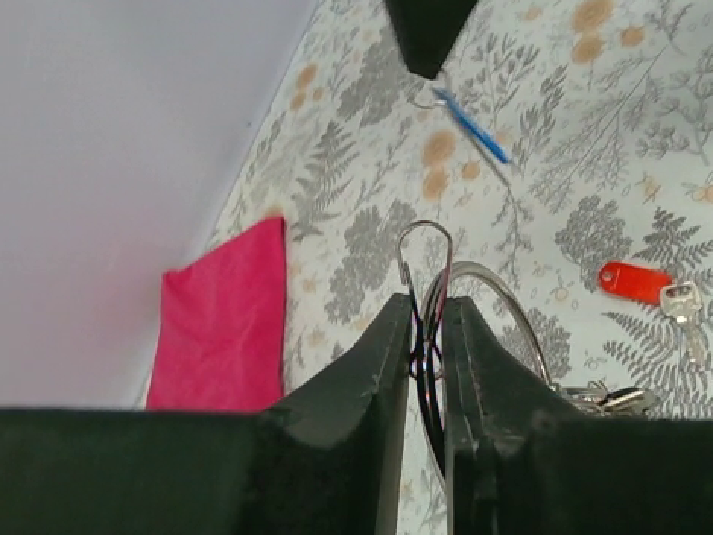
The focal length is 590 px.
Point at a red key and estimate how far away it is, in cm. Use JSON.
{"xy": [625, 280], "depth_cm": 38.8}
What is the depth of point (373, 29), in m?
0.730
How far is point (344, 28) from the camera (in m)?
0.777
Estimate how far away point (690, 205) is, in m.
0.393
